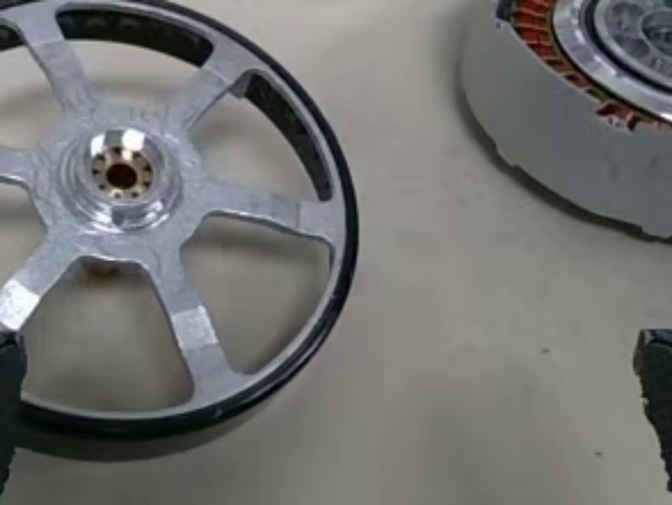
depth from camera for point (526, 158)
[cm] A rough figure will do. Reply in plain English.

The distance between the camera and point (526, 158) comes out to 19 cm.

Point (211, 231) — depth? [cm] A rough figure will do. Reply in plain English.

Measured from the camera, point (211, 231) is 17 cm away.

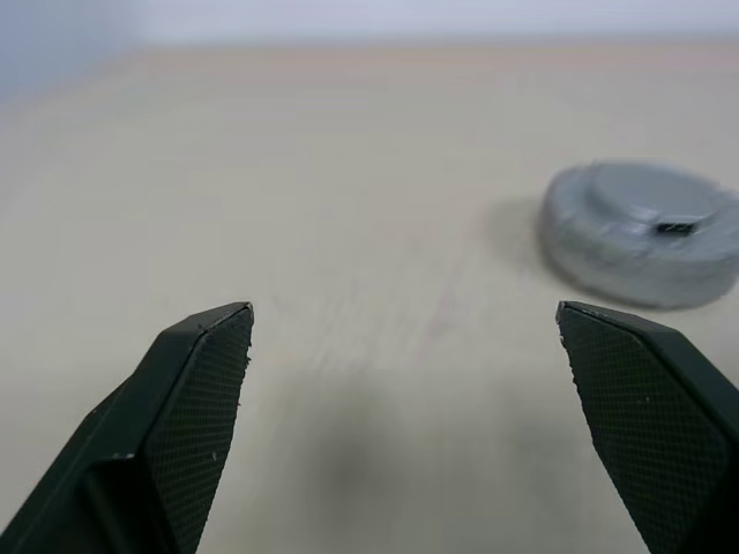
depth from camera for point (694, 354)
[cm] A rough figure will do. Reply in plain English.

The distance between the camera and point (694, 354) comes out to 7 cm.

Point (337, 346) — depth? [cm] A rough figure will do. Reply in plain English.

Measured from the camera, point (337, 346) is 19 cm away.

